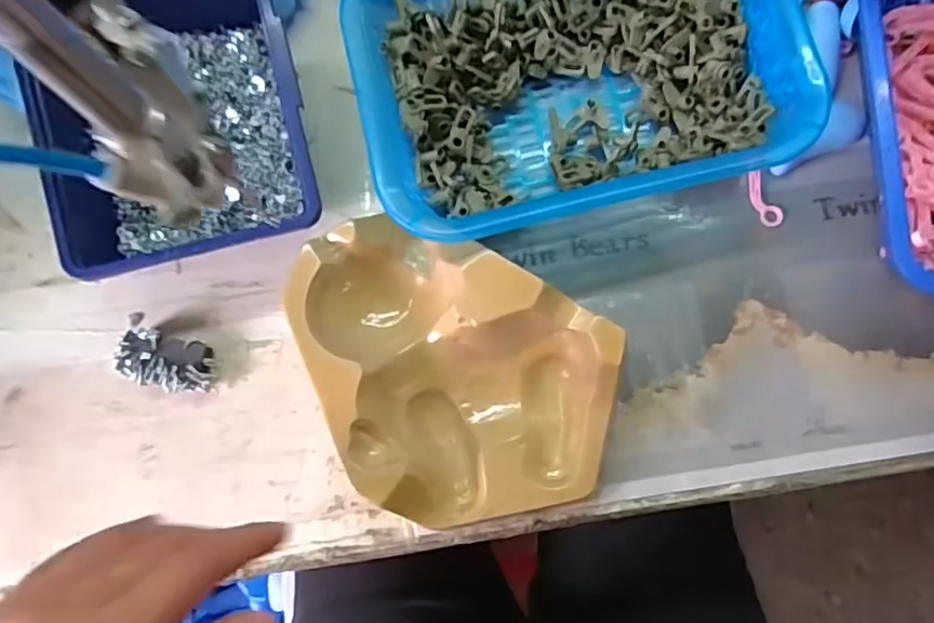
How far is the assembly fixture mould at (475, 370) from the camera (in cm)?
34.9
